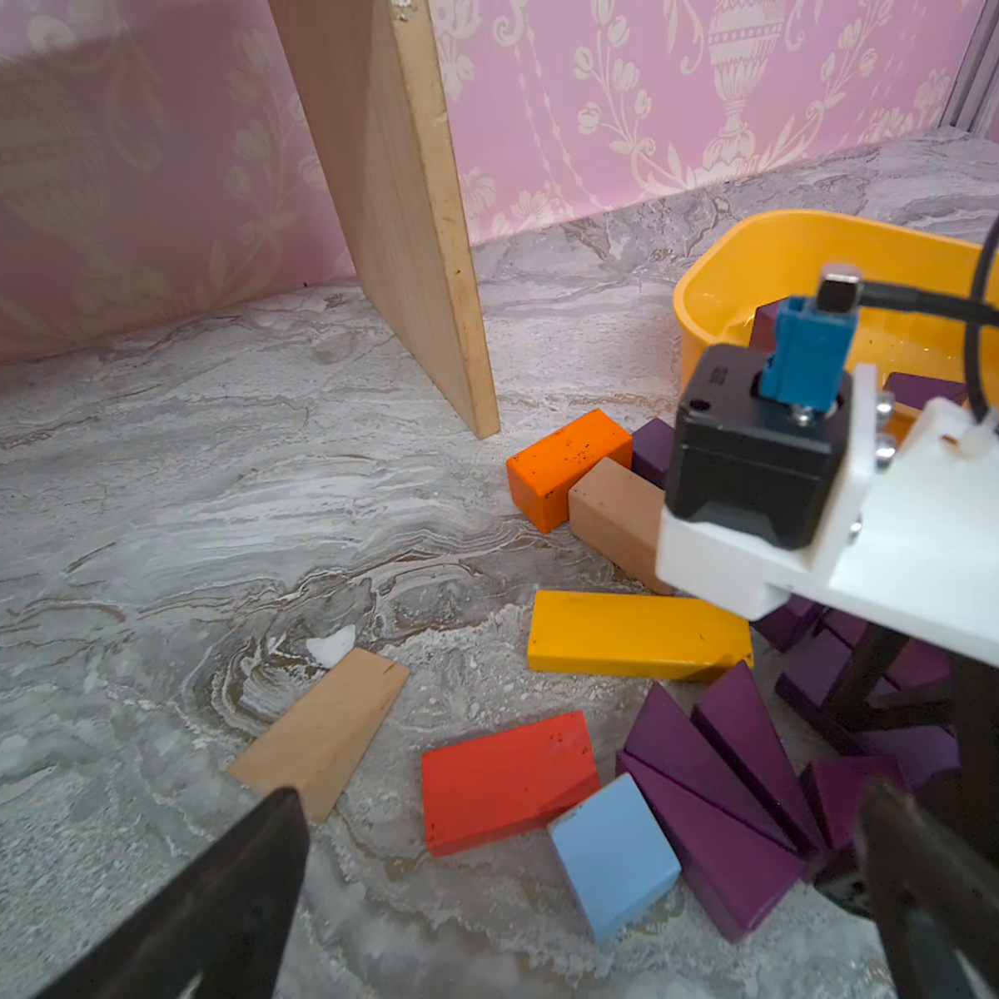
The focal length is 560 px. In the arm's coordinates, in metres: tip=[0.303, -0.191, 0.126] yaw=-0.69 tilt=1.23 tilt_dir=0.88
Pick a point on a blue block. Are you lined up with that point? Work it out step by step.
Blue block: pixel (614, 851)
Going straight down, the gripper lands at: (585, 908)
Offset right in the image ≈ 0.008 m
Offset up in the image ≈ 0.013 m
Image right, in the arm's axes = (cos(yaw), sin(yaw)) = (cos(-0.69), sin(-0.69)) = (0.771, -0.637)
Image up, in the arm's axes = (-sin(yaw), cos(yaw)) = (0.637, 0.771)
Move = offset right × image right + offset up × image up = 0.008 × (0.771, -0.637) + 0.013 × (0.637, 0.771) = (0.014, 0.005) m
New position = tip + move = (0.303, -0.191) + (0.014, 0.005) = (0.317, -0.186) m
Distance to move = √(0.014² + 0.005²) = 0.015 m
Lined up (within 0.02 m)? 0.015 < 0.02, so yes
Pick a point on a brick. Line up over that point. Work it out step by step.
Brick: pixel (503, 782)
Going straight down, the gripper lands at: (585, 908)
Offset right in the image ≈ -0.029 m
Offset up in the image ≈ 0.037 m
Image right, in the arm's axes = (cos(yaw), sin(yaw)) = (cos(-0.69), sin(-0.69)) = (0.771, -0.637)
Image up, in the arm's axes = (-sin(yaw), cos(yaw)) = (0.637, 0.771)
Move = offset right × image right + offset up × image up = -0.029 × (0.771, -0.637) + 0.037 × (0.637, 0.771) = (0.001, 0.047) m
New position = tip + move = (0.303, -0.191) + (0.001, 0.047) = (0.304, -0.144) m
Distance to move = √(0.001² + 0.047²) = 0.047 m
Lined up to begin with (within 0.02 m)? 0.047 ≥ 0.02, so no
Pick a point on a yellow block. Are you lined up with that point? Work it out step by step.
Yellow block: pixel (598, 633)
Going straight down, the gripper lands at: (585, 908)
Offset right in the image ≈ 0.005 m
Offset up in the image ≈ 0.090 m
Image right, in the arm's axes = (cos(yaw), sin(yaw)) = (cos(-0.69), sin(-0.69)) = (0.771, -0.637)
Image up, in the arm's axes = (-sin(yaw), cos(yaw)) = (0.637, 0.771)
Move = offset right × image right + offset up × image up = 0.005 × (0.771, -0.637) + 0.090 × (0.637, 0.771) = (0.061, 0.066) m
New position = tip + move = (0.303, -0.191) + (0.061, 0.066) = (0.364, -0.125) m
Distance to move = √(0.061² + 0.066²) = 0.090 m
Lined up (within 0.02 m)? 0.090 ≥ 0.02, so no
